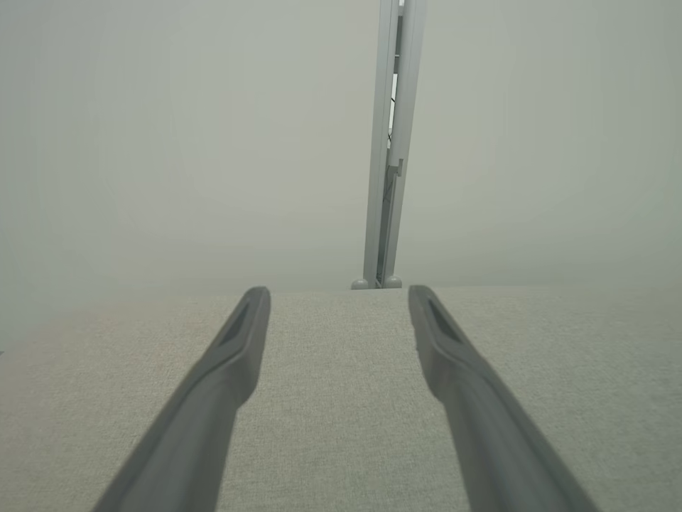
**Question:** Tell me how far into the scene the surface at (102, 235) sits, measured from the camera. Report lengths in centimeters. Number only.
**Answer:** 72.2

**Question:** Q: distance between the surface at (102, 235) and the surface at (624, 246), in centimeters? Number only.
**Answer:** 117.9

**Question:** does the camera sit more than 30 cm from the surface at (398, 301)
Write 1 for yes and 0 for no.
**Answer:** 1

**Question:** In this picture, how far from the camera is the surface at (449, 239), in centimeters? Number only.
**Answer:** 78.6

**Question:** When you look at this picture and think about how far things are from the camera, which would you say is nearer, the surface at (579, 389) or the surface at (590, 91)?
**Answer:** surface at (579, 389)

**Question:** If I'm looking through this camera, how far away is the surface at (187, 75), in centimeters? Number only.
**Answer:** 61.3

